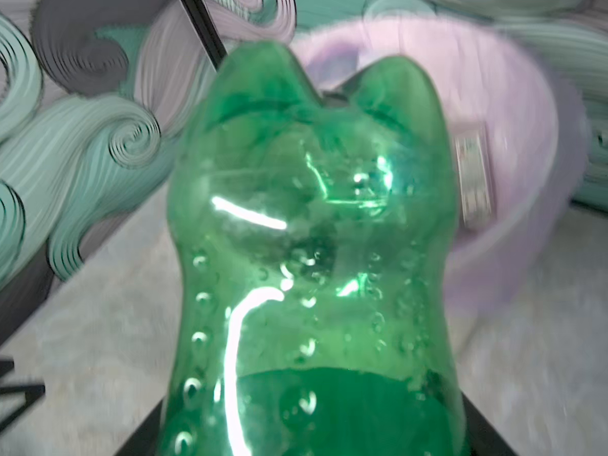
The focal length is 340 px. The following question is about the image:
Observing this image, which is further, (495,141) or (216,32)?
(216,32)

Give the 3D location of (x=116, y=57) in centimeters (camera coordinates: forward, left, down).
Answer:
(62.8, 35.0, -30.1)

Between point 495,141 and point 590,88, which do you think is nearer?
point 495,141

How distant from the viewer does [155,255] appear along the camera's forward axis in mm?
641

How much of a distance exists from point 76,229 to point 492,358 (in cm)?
74.3

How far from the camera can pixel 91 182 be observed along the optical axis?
0.69 meters

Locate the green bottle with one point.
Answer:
(312,237)

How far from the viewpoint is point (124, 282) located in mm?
629

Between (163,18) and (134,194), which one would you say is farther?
(134,194)

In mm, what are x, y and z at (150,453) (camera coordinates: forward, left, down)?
(71, 29, 40)

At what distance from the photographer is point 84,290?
64.5 cm

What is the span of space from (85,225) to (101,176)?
100 mm

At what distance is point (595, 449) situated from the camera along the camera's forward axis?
350mm

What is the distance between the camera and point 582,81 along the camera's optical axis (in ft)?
1.25

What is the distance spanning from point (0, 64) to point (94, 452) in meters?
0.54

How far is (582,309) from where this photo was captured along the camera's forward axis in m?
0.41

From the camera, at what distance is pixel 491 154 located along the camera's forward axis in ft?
0.99

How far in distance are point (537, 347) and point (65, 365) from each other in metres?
0.67
